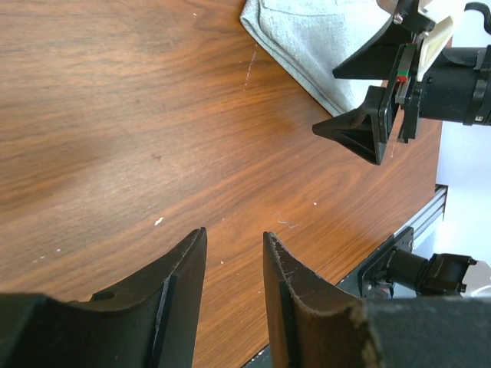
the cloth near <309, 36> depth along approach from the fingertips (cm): 24
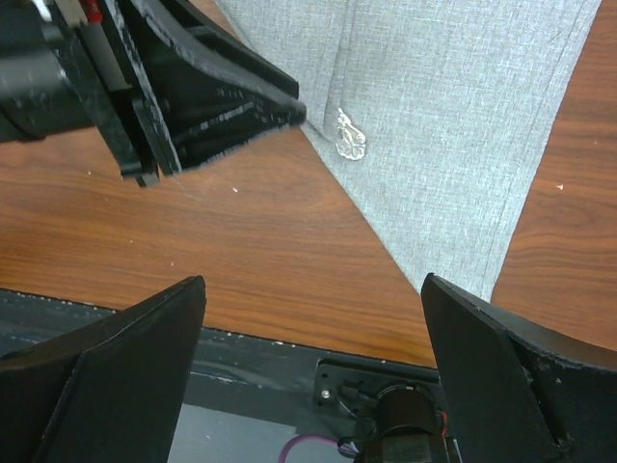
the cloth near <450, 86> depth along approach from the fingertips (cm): 21
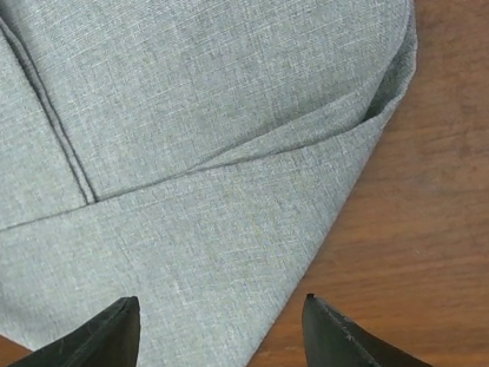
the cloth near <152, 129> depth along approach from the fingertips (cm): 12
